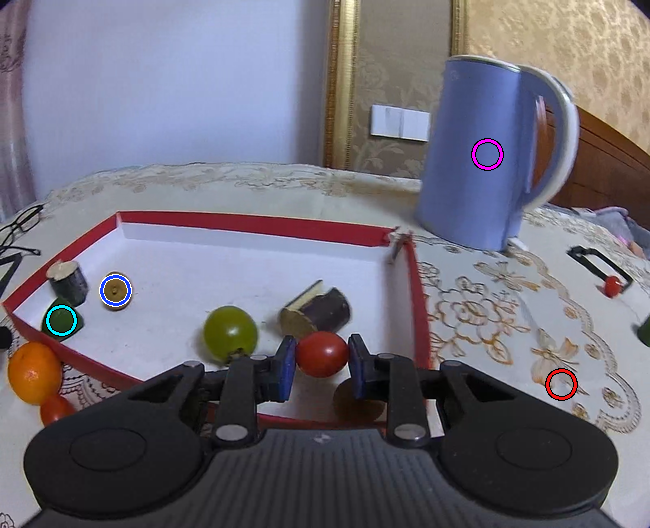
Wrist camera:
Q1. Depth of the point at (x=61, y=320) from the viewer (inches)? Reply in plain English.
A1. It's about 6.2 inches away.

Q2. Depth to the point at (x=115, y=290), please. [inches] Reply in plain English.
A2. It's 7.5 inches away.

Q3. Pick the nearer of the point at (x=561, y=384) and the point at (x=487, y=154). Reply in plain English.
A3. The point at (x=561, y=384).

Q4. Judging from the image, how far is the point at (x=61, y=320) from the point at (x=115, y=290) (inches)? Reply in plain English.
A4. 2.0 inches or so.

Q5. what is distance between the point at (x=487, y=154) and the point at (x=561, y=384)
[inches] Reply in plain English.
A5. It's about 9.5 inches.

